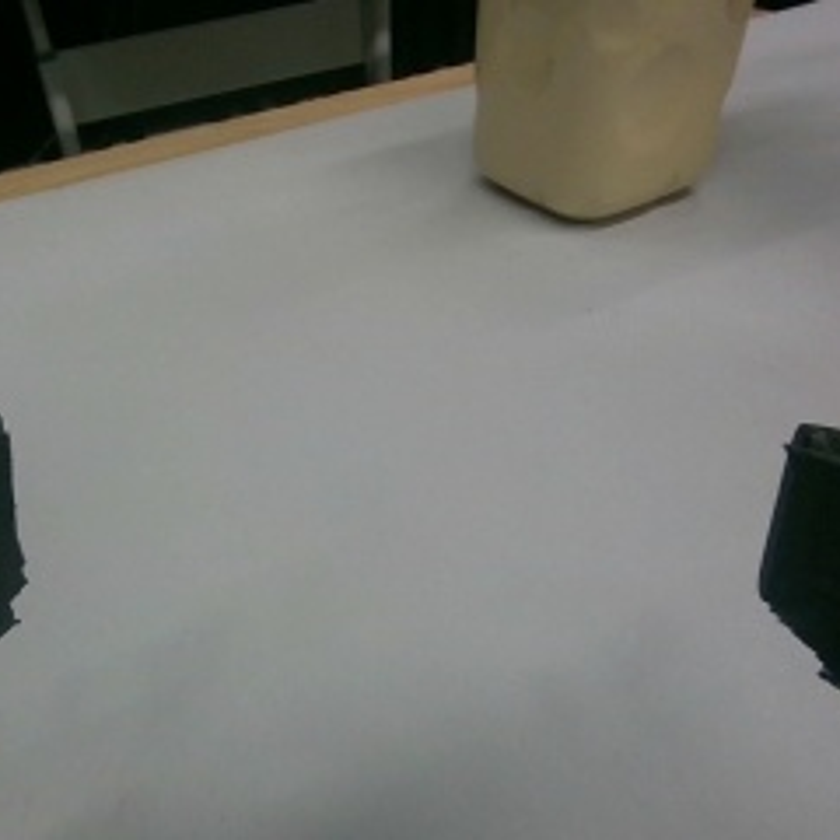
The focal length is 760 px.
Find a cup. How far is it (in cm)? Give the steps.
Pixel: (607, 106)
Endpoints: (477, 112), (719, 112)
Size in the image = 719 - 477 = 242 px
Real size ≈ 9.6 cm
Depth = focal length · real size / size in the image = 760 · 9.6 / 242 = 30.1 cm
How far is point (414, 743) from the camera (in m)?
0.15
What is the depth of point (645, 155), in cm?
30.0
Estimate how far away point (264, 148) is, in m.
0.41
